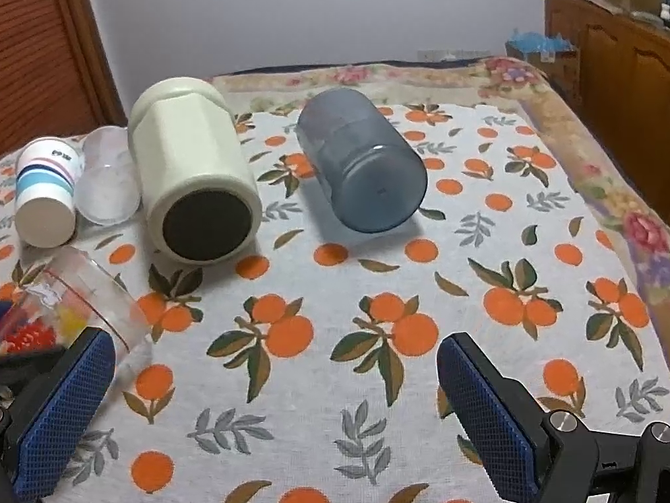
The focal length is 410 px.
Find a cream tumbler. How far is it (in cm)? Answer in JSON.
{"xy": [200, 198], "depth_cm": 22.0}
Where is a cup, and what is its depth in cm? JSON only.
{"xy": [50, 165], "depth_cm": 29.9}
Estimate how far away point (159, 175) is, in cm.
22.7
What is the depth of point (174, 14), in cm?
202.0
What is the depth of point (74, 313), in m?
0.157
